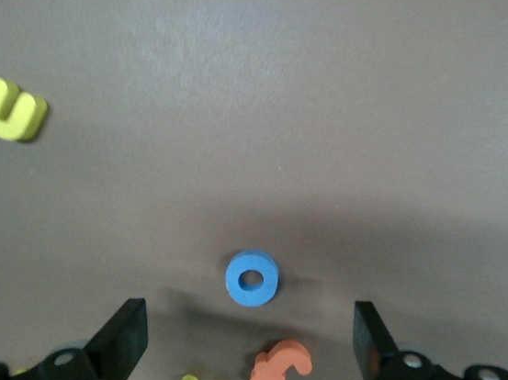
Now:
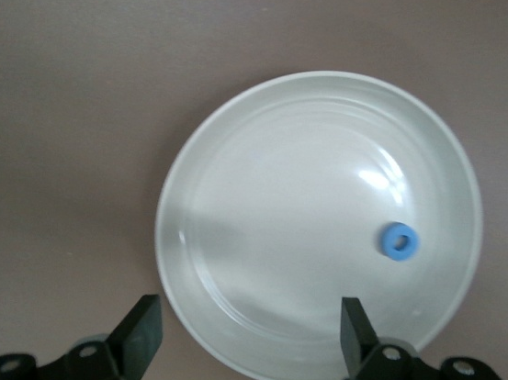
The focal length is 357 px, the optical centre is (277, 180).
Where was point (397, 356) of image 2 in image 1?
on the gripper
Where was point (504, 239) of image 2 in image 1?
out of view
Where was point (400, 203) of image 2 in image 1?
out of view
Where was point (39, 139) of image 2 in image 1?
[479, 337]
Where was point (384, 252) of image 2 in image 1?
out of view
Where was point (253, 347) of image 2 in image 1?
out of view
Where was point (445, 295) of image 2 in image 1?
out of view
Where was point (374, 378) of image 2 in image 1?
on the gripper
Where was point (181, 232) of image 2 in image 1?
out of view
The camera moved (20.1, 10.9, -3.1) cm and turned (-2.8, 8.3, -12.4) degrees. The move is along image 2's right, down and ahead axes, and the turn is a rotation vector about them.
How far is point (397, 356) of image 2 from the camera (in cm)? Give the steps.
Match in image 1: it moves with the camera, so can't triangulate
Depth ~ 10.6 cm
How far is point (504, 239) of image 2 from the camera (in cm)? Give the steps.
Match in image 1: out of view, so can't triangulate
Depth ~ 25.1 cm
